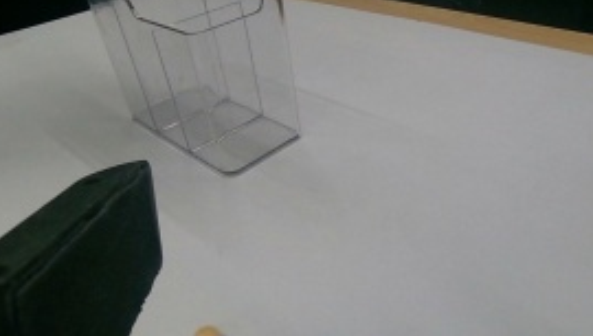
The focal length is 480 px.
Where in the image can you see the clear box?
[192, 60]

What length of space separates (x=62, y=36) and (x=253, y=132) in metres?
0.373

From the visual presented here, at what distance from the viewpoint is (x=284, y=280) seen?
0.212 m

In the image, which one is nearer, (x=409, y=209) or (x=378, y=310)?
(x=378, y=310)

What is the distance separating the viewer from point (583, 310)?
0.578ft

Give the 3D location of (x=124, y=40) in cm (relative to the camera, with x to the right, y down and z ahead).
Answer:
(-10.3, -7.7, 29.6)

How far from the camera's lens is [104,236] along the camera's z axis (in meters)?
0.075

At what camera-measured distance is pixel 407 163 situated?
271mm

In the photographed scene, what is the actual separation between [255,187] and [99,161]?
11.2 cm

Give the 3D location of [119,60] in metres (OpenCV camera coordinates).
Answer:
(-0.114, -0.070, 0.319)

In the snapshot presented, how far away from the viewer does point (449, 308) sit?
18.7 cm

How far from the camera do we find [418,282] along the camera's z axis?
200 mm

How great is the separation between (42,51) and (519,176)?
18.85 inches

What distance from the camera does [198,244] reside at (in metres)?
0.239

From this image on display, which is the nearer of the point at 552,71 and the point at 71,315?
the point at 71,315

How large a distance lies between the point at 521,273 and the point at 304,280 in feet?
0.304

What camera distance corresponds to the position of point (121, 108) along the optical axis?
37.7 cm

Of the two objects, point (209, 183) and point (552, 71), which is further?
point (552, 71)
